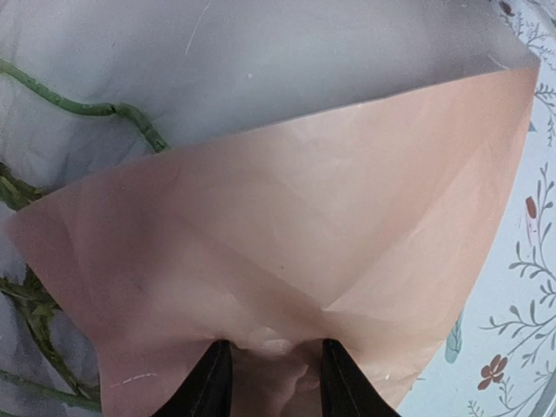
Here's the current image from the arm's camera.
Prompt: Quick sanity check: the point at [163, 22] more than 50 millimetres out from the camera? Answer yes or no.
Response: yes

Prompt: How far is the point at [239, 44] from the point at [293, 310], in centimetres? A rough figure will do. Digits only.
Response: 10

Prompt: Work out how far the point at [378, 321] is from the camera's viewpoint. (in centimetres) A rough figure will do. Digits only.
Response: 10

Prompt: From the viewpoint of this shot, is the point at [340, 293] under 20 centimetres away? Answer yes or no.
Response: yes

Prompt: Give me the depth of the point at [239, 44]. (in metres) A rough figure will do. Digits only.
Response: 0.10

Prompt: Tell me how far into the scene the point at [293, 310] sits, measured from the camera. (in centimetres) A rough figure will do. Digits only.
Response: 10

